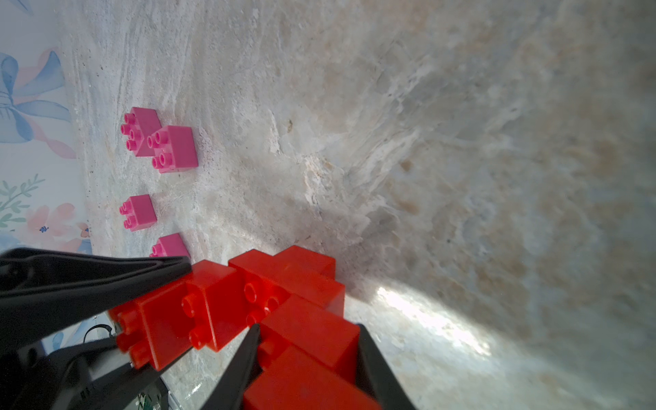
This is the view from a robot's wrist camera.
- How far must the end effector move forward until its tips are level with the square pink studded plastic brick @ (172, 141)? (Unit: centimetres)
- I'd say 12.0 centimetres.
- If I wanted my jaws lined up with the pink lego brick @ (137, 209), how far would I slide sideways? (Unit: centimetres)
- My estimate is 19.8 centimetres to the left.
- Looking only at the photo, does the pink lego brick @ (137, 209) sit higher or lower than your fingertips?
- The pink lego brick @ (137, 209) is higher in the photo.
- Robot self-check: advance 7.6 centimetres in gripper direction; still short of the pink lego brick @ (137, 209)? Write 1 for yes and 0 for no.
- 1
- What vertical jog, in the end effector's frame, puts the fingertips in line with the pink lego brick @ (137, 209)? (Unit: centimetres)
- Shift 3.1 centimetres down.
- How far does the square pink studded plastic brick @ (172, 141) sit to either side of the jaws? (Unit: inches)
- 4.5 inches to the left, roughly.
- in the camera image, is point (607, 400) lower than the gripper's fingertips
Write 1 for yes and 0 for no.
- 1.
